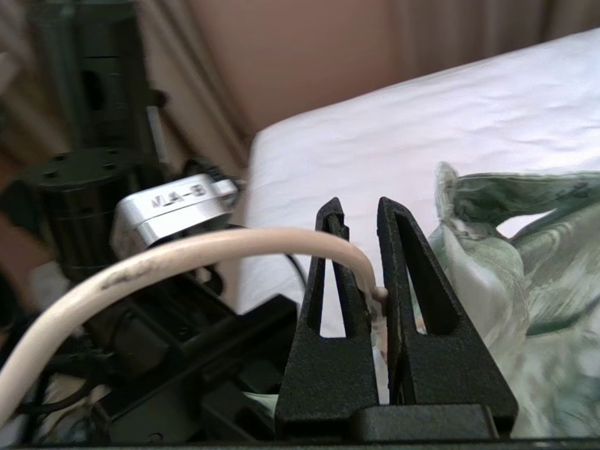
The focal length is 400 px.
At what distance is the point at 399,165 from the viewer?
723mm

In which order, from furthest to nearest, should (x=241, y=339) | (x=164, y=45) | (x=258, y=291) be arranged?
(x=164, y=45) > (x=258, y=291) > (x=241, y=339)

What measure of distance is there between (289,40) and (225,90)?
1.015 ft

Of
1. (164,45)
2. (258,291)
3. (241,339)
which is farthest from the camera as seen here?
(164,45)

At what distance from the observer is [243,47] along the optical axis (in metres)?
1.51

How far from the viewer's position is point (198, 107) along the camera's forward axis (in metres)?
1.54

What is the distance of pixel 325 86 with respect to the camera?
5.323 ft

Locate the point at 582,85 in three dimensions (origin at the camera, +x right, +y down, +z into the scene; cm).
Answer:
(51.2, -25.4, 68.4)

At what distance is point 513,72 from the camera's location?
0.77m

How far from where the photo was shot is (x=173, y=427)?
19.8 cm

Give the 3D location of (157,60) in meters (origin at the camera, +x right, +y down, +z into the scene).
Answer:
(-0.467, -0.541, 1.360)

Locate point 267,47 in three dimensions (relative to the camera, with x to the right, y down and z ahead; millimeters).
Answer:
(-122, -661, 1510)

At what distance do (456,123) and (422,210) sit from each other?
0.712ft

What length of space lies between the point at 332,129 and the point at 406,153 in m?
0.19

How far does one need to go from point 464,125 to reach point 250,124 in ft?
3.83

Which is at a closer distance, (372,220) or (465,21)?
(372,220)

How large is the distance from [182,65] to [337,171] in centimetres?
92.9

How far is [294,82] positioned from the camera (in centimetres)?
160.9

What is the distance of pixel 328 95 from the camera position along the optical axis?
64.91 inches

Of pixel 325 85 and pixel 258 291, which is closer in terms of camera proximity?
pixel 258 291

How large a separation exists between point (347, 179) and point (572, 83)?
0.45 meters

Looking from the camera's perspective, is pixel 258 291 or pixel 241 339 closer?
pixel 241 339

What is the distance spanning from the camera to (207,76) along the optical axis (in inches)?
59.35
